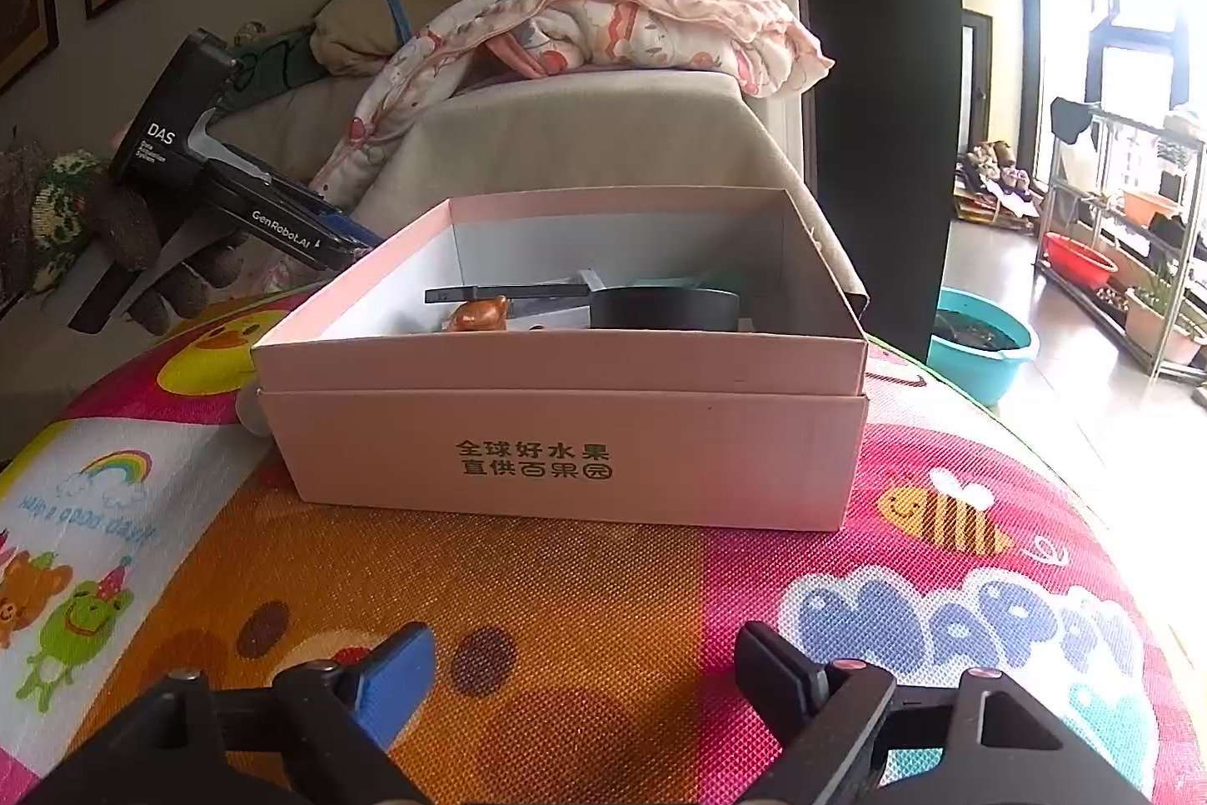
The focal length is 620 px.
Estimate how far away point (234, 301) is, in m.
0.48
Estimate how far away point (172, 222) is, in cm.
23.7
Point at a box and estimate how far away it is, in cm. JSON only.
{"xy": [613, 426], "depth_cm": 18.0}
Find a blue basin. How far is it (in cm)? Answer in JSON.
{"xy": [983, 373], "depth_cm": 107.9}
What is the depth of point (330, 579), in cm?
19.6
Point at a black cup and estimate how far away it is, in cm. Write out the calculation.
Position in the image: (626, 306)
Edge pixels: (589, 306), (739, 309)
Apparent size = √((739 − 589)² + (309 − 306)²) = 150 px
Physical size ≈ 4.7 cm
Depth = focal length × physical size / apparent size = 620 × 4.7 / 150 = 19.4 cm
